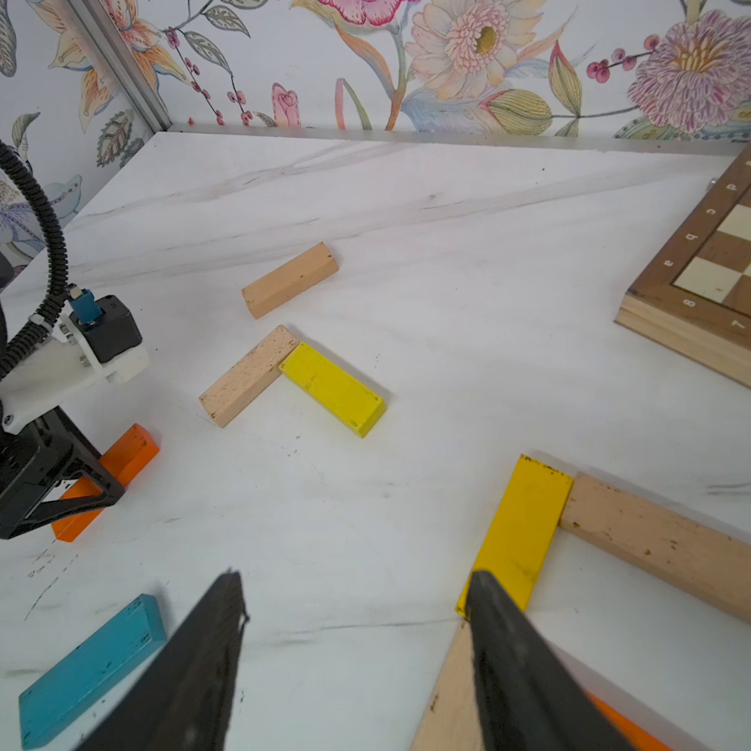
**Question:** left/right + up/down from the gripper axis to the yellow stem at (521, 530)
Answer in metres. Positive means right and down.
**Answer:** +0.092, +0.093

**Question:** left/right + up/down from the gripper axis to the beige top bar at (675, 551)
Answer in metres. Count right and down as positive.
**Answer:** +0.159, +0.083

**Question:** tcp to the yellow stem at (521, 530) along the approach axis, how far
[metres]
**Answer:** 0.105

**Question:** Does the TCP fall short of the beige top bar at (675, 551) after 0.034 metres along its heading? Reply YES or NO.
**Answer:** YES

